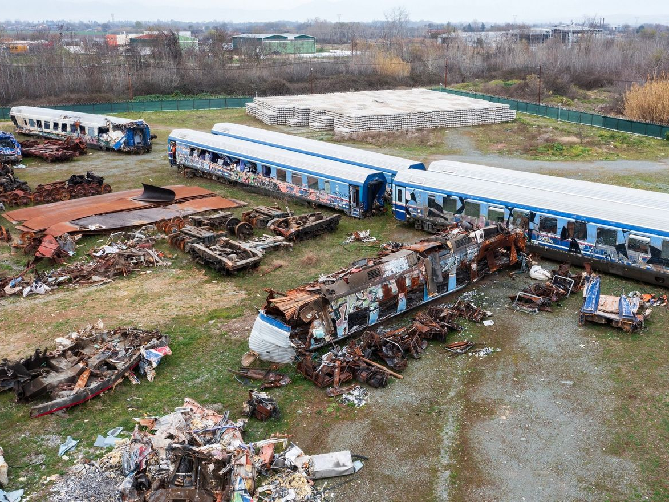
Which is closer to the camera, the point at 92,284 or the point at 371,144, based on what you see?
the point at 92,284

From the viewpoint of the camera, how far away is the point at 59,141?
1702 inches

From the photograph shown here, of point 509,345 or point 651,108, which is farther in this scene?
point 651,108

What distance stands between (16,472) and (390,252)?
11.8 meters

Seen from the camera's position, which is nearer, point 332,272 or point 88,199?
point 332,272

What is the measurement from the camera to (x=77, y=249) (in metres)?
24.3

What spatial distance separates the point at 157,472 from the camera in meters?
11.4

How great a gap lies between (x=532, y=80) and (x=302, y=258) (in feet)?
179

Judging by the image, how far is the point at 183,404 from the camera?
548 inches

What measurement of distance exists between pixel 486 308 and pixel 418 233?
24.8 ft

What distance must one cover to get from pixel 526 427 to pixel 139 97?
62.2 meters

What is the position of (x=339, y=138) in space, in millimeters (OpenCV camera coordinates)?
(386, -8479, 45266)

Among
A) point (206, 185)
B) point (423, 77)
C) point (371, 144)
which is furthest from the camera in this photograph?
point (423, 77)

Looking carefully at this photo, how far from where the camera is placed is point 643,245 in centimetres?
1992

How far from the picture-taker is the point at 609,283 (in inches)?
820

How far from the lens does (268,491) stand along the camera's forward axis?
11353mm

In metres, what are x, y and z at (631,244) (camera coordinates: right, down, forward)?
(9.93, -0.22, 20.20)

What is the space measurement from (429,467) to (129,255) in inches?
599

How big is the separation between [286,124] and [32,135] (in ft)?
66.0

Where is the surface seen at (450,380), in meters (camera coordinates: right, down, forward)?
(2.96, 3.30, 15.27)

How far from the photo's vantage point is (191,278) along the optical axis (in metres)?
21.8

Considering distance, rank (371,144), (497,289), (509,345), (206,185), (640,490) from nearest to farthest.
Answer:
1. (640,490)
2. (509,345)
3. (497,289)
4. (206,185)
5. (371,144)

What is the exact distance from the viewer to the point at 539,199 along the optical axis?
22.5 metres
